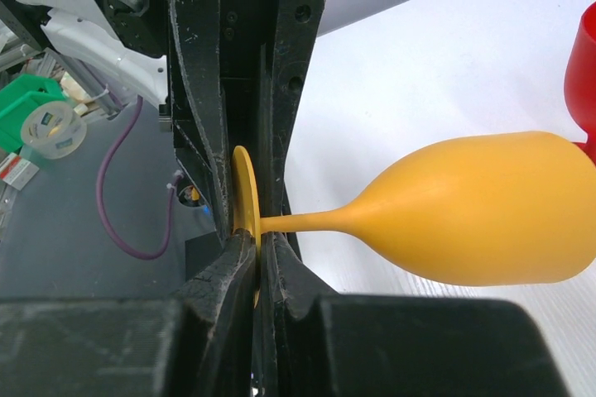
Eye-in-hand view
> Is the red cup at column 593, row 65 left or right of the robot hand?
Right.
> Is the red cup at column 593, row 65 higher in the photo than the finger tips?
Yes.
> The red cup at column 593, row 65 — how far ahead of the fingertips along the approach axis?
Around 149 mm.
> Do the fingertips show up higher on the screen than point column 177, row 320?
Yes.
